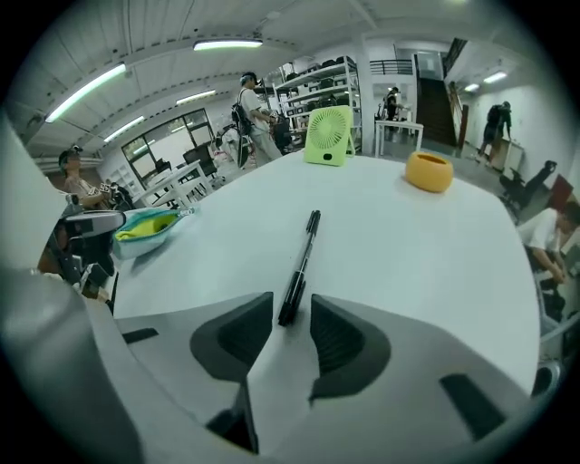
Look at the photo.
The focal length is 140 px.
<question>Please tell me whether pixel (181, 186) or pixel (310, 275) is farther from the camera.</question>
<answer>pixel (181, 186)</answer>
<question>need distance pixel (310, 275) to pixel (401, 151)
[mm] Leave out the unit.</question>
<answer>3774</answer>
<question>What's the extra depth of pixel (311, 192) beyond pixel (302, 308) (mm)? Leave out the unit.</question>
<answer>144</answer>
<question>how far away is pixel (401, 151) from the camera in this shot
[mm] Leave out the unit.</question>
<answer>2360</answer>
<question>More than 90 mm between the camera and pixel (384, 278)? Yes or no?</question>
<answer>Yes</answer>
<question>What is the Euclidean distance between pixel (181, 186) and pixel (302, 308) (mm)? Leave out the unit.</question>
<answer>2052</answer>
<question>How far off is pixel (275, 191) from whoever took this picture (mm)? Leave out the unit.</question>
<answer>290</answer>
